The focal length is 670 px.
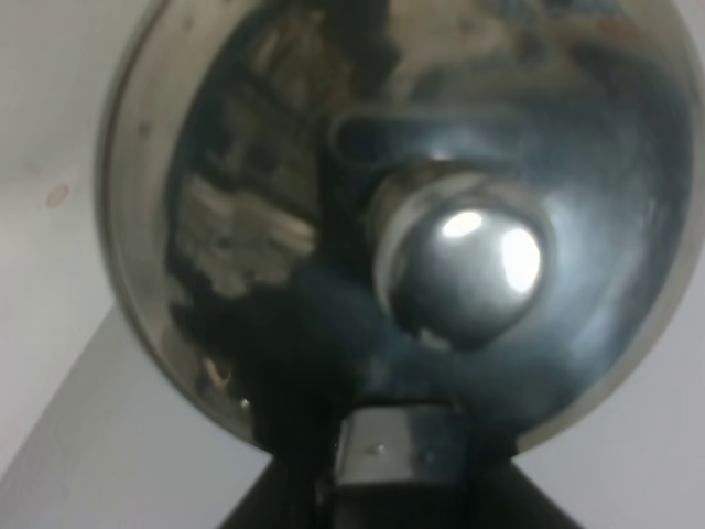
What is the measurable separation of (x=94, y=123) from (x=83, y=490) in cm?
26.8

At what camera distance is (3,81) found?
0.18m

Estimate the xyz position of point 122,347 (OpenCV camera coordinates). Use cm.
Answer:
(-13.8, 4.9, 40.1)

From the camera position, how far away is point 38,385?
1.131 ft

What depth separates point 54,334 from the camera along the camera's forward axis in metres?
0.32

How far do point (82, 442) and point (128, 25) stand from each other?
281 millimetres

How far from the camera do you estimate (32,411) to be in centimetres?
37.1

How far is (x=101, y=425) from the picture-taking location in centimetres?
40.1

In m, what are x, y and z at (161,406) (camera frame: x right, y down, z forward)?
(-0.115, 0.083, 0.399)

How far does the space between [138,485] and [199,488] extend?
1.48 inches

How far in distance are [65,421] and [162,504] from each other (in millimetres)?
76

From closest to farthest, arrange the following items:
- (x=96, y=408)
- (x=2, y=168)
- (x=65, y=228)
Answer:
(x=2, y=168) < (x=65, y=228) < (x=96, y=408)

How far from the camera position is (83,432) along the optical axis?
0.40 meters

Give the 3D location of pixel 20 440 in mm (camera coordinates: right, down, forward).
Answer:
(-194, 101, 393)

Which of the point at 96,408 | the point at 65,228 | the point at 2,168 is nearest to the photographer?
the point at 2,168

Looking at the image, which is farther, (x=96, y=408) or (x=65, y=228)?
(x=96, y=408)

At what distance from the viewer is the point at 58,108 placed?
0.21 m

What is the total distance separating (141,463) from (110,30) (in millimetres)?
278

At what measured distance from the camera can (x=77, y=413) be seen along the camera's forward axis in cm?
40.3

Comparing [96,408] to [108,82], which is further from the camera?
[96,408]

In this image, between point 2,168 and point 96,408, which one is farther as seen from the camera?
point 96,408

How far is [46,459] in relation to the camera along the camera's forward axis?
0.41m

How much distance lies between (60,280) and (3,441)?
0.14 metres
